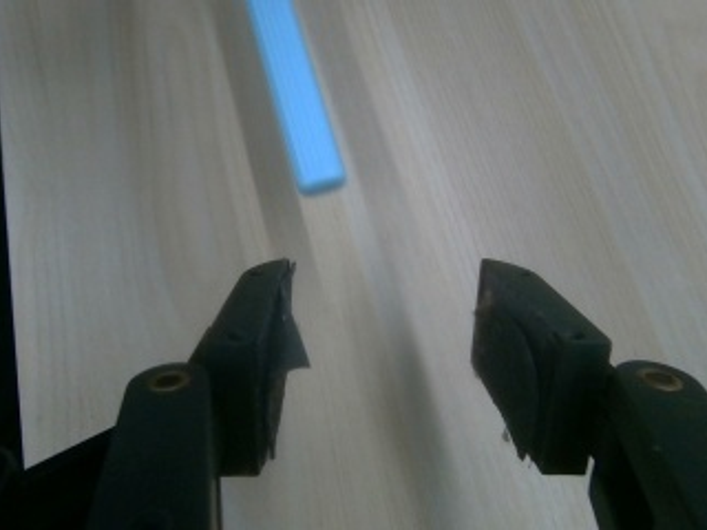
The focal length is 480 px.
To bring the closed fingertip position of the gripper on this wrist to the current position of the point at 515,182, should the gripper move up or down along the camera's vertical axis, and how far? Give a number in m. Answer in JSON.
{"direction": "up", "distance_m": 0.034}

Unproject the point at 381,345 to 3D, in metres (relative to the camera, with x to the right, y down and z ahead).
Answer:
(0.008, 0.024, 0.146)

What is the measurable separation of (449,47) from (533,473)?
0.472ft

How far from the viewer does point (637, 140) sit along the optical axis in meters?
0.16

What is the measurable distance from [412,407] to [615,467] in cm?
8.0

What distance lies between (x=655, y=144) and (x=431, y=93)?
77 millimetres

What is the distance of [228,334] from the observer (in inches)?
2.89

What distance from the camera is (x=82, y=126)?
0.17 metres

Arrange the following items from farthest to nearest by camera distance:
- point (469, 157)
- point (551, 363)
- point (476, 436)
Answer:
point (469, 157), point (476, 436), point (551, 363)

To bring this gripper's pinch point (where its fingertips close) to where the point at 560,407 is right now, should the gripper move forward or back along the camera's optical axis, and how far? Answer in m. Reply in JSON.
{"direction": "back", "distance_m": 0.041}

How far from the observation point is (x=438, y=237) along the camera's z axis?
0.509 ft

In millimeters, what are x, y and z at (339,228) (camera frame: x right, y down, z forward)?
(-5, -12, 156)

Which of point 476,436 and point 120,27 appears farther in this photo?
point 120,27

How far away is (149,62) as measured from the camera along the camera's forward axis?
172mm

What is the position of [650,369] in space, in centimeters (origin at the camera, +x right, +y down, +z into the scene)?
(4.2, 1.5, 6.8)

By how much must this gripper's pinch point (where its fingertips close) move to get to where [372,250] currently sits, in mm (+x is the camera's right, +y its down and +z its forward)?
(0, -11, 41)

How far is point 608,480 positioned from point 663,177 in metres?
0.13

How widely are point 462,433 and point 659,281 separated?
7.8 centimetres

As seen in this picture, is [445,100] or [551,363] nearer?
[551,363]

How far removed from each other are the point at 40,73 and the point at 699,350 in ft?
0.79

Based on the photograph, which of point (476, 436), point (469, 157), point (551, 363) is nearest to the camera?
point (551, 363)

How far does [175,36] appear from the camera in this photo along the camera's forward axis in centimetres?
17.5

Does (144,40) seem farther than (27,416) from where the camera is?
Yes

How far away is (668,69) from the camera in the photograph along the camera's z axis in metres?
0.17

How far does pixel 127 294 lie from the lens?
0.15 m

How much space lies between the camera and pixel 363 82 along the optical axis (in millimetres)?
170

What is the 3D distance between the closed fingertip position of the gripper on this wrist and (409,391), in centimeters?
4.5
